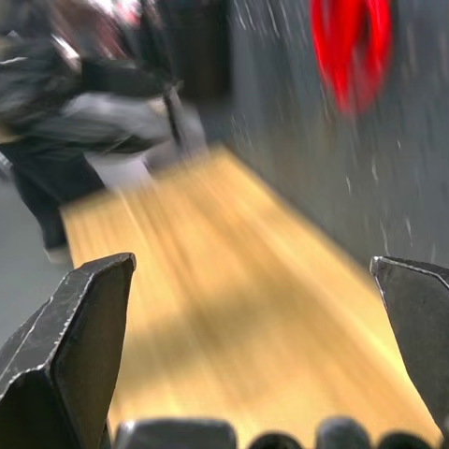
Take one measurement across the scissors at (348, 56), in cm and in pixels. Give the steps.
Real size ~ 5.3 cm
Edge pixels: (316, 56), (389, 56)
Apparent size = 389 - 316 = 73 px
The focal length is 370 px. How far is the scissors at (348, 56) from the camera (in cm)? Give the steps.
Distance = focal length * real size / apparent size = 370 * 5.3 / 73 = 26.9 cm
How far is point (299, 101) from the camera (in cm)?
37.6
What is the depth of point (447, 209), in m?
0.266
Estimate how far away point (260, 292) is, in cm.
38.7
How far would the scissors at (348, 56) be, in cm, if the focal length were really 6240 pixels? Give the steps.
Distance = focal length * real size / apparent size = 6240 * 5.3 / 73 = 453.0 cm
